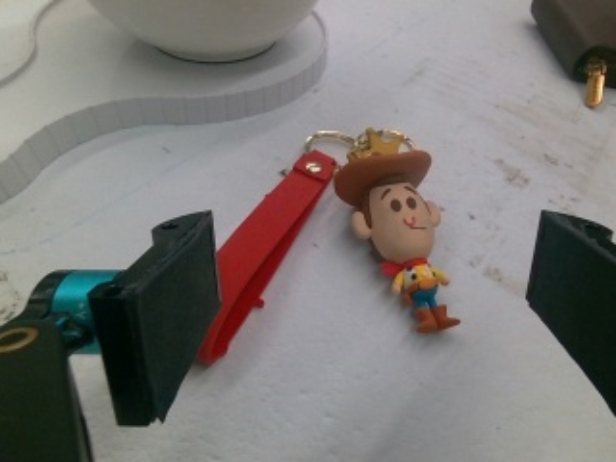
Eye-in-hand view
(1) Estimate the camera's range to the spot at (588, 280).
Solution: 7.9 centimeters
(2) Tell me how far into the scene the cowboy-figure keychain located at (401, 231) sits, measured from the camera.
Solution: 15.0 centimeters
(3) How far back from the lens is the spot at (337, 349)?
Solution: 14.1 centimeters
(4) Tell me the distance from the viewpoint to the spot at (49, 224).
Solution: 16.8 centimeters
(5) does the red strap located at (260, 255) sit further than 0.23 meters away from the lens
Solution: no
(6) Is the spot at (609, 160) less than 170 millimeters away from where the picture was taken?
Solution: no
